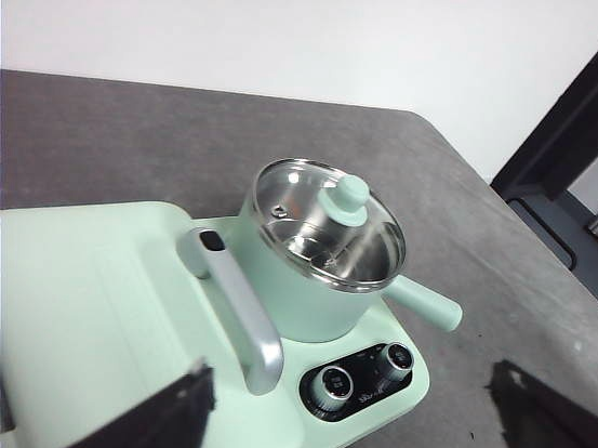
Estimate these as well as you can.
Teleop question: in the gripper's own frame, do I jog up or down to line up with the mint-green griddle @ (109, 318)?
Move the gripper down.

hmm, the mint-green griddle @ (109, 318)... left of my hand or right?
Easy: left.

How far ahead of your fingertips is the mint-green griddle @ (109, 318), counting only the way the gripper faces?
Around 20.0 cm to go.

